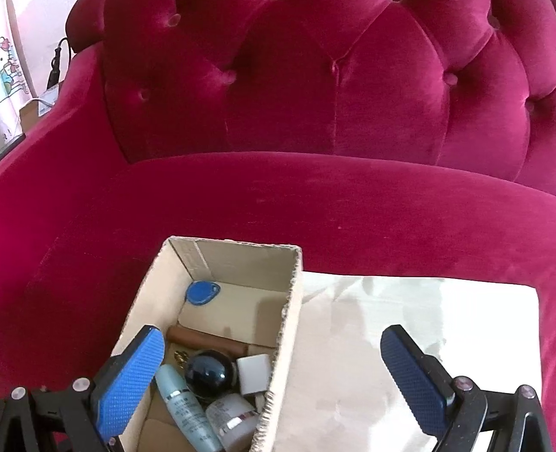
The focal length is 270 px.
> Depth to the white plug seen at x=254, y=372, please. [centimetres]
Depth: 16.7 centimetres.
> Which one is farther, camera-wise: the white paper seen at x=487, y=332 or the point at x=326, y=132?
The point at x=326, y=132 is the farther one.
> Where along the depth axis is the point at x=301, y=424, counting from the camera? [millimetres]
Depth: 161 millimetres.
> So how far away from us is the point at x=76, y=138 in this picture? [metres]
Looks like 0.383 metres.
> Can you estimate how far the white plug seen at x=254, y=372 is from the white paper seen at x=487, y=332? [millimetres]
About 217 millimetres apart.
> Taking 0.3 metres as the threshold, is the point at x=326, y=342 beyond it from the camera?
no
